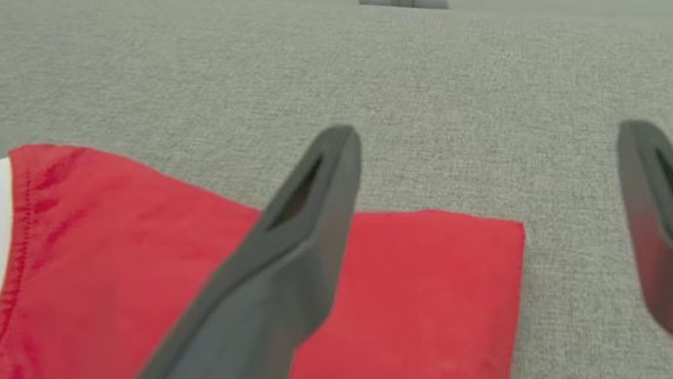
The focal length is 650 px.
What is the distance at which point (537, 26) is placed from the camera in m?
0.42

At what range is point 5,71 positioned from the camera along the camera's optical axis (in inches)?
16.52

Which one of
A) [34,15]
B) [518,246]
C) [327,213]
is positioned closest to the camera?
[327,213]

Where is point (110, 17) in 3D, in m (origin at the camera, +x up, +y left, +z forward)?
(0.122, 0.157, 0.478)

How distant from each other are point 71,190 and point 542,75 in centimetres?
24.5

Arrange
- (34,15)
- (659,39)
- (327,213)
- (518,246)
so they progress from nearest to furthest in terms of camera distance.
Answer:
(327,213)
(518,246)
(659,39)
(34,15)

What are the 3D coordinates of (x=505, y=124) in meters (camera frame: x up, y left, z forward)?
(0.032, -0.087, 0.326)

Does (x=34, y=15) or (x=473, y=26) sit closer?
(x=473, y=26)

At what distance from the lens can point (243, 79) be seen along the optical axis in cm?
38.4

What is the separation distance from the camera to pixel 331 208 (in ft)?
0.31

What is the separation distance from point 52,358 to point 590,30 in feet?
1.15

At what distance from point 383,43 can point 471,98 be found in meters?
0.09

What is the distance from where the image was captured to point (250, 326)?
0.255 feet

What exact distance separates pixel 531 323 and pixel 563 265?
0.101 ft

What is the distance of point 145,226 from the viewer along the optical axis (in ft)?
0.85

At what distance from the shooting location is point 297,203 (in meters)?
0.10

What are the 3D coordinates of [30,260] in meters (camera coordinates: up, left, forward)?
(-0.024, 0.107, 0.259)

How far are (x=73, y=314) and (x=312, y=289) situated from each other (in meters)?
0.17

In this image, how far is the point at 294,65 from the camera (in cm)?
39.2

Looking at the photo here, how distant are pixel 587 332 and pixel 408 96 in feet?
0.55

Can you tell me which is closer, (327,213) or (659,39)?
(327,213)

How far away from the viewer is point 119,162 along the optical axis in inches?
11.18

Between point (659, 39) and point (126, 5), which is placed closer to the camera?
point (659, 39)
